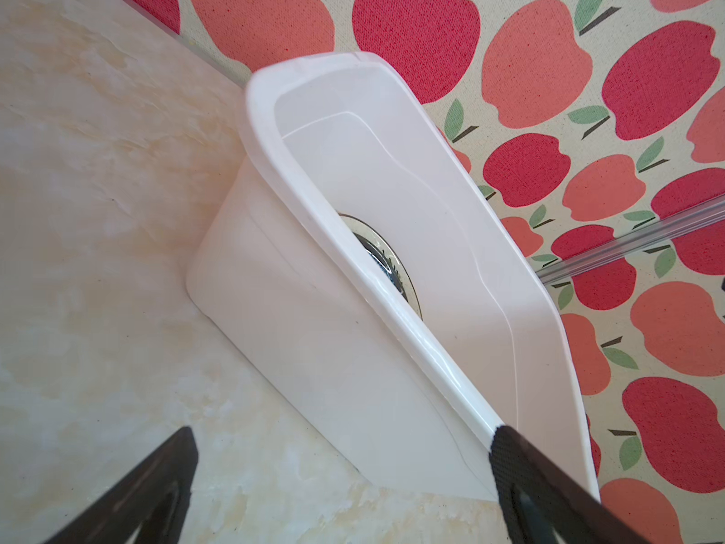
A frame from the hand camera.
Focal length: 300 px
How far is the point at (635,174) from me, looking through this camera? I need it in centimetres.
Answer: 63
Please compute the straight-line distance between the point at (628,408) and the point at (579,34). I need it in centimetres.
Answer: 68
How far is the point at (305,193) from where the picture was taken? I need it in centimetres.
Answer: 13
